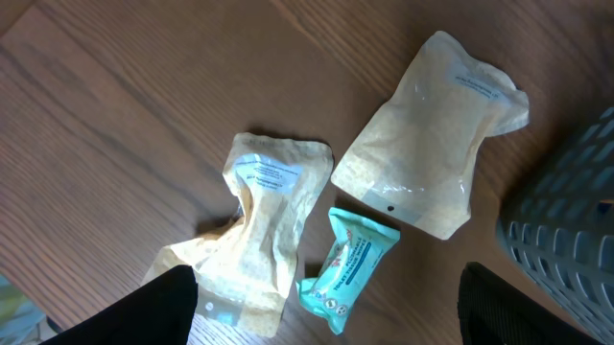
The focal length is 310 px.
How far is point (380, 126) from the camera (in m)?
0.35
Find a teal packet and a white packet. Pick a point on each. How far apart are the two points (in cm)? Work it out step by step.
Teal packet: at (329, 292), depth ~ 32.4 cm
White packet: at (457, 103), depth ~ 32.6 cm
Difference across the image ~ 23.9 cm
Depth difference = 32.6 - 32.4 = 0.2 cm
Distance = sqrt(difference across the image**2 + depth difference**2) = sqrt(23.9**2 + 0.2**2) = 23.9 cm
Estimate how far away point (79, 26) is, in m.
0.37
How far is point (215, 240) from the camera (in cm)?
31.1
